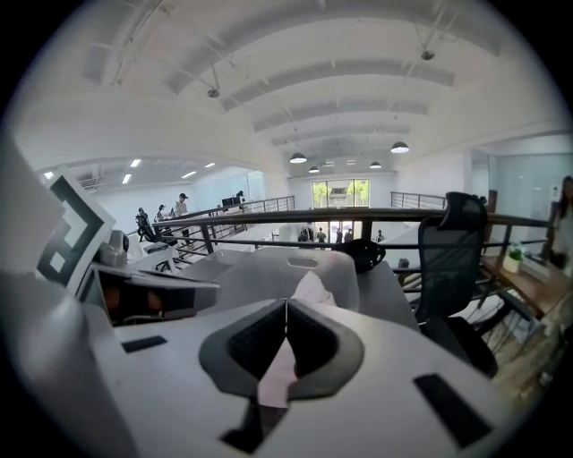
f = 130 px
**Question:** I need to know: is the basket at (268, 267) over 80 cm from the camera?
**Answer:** Nope.

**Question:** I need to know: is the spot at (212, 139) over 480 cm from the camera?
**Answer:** Nope.

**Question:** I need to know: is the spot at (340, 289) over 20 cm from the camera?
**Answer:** Yep.

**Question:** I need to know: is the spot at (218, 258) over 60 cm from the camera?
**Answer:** Yep.

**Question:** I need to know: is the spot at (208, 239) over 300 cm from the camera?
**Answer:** Nope.

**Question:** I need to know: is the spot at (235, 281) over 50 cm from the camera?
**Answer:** Nope.

